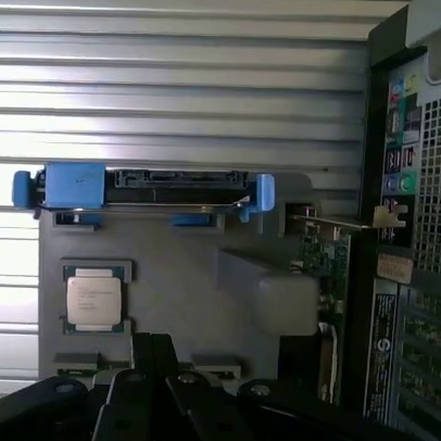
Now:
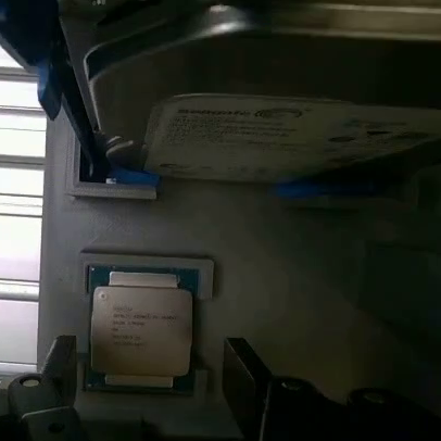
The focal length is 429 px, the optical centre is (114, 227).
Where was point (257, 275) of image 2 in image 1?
[159, 268]
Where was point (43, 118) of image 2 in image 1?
hidden
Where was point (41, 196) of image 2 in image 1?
[38, 228]
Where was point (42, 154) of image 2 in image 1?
hidden
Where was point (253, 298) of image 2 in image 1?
[157, 281]
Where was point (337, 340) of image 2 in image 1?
[205, 303]
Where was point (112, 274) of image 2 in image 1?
[77, 270]
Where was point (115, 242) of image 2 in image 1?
[79, 253]
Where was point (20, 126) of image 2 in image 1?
hidden
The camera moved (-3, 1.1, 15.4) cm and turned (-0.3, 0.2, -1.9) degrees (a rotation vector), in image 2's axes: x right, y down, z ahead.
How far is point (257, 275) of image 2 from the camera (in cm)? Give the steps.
In image 1: (159, 268)
Lens distortion: small
Without the rotation = (159, 268) rotated by (0.3, -0.2, 1.9) degrees = (156, 267)
Disparity in x = 156 - 257 = -101 px
Pixels from centre = 156 - 114 = 42 px
Depth = (focal length × move right - pixels from centre × move ahead) / disparity = (429 × (-3) - 42 × 15.4) / (-101) = (-1287 - 646.8) / (-101) = -1933.8 / (-101) = 19.1 cm
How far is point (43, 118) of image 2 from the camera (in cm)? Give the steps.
In image 1: hidden, so can't triangulate
Depth by eye ≈ 19.7 cm
